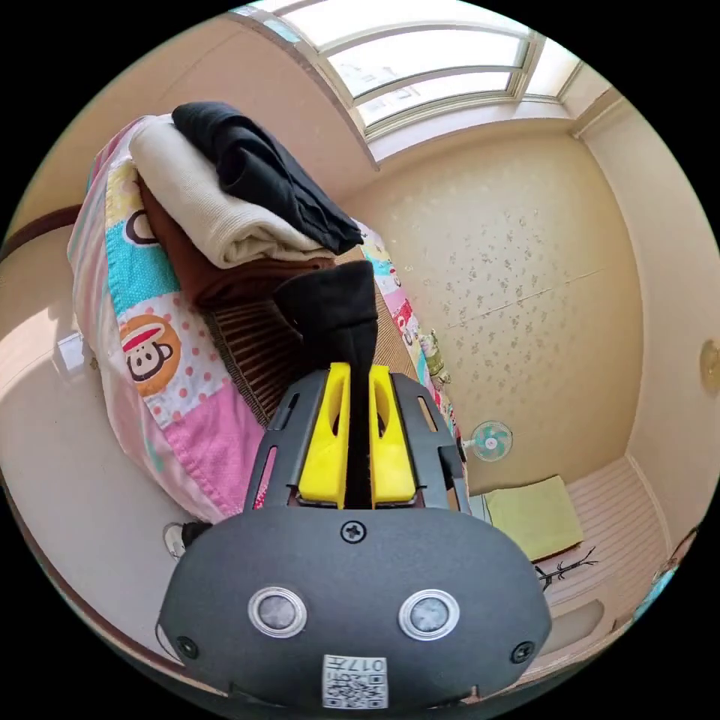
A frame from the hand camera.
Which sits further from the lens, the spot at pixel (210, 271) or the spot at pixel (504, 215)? spot at pixel (504, 215)
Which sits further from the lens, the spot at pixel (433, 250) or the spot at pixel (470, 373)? spot at pixel (470, 373)
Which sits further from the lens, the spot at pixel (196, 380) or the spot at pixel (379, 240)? spot at pixel (379, 240)
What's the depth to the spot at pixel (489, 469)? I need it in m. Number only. 1.80
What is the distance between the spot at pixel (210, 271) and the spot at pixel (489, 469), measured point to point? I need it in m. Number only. 2.46
